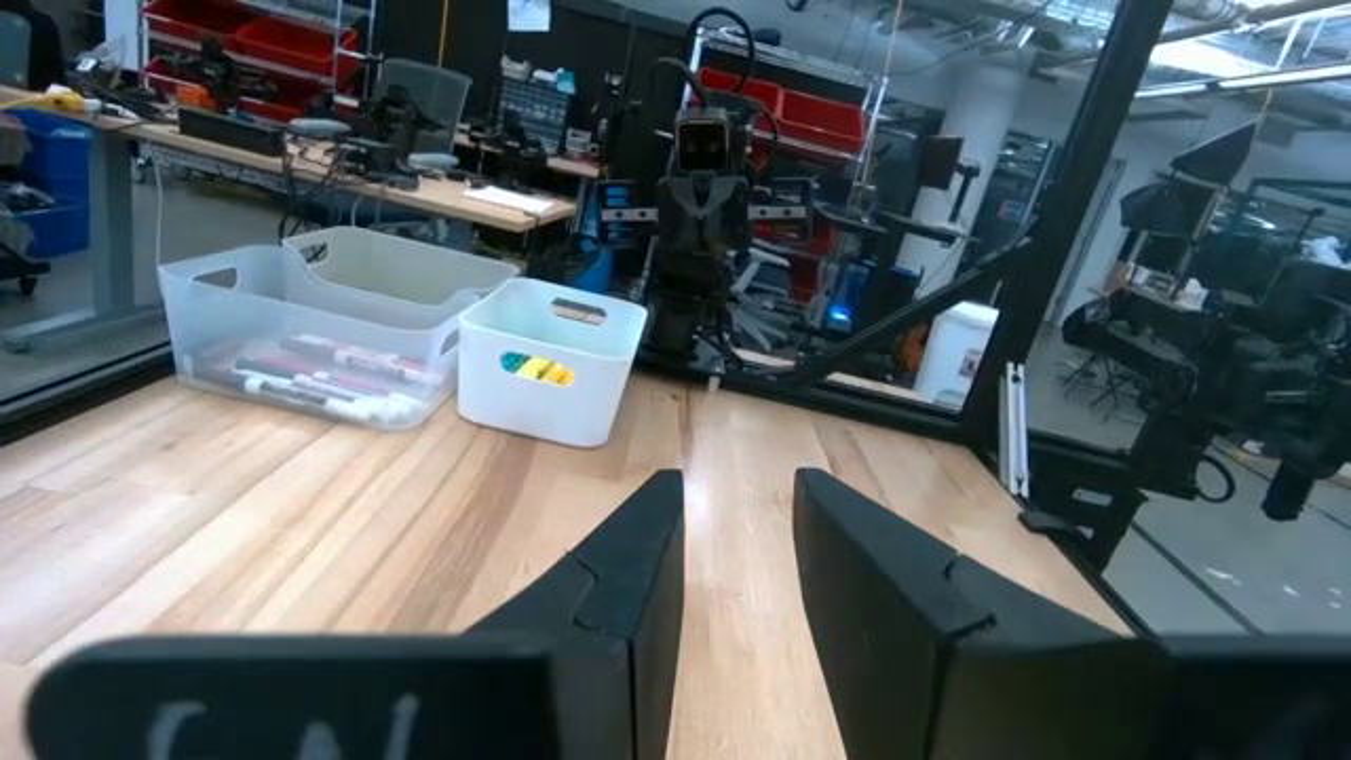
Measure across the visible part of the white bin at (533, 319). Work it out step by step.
True span ≈ 12.7 cm
Edges: (462, 341), (626, 380)
Apparent span = √((626 - 462)² + (380 - 341)²) = 169 px
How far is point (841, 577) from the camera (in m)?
0.081
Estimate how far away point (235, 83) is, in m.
2.310
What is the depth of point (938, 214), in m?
4.027
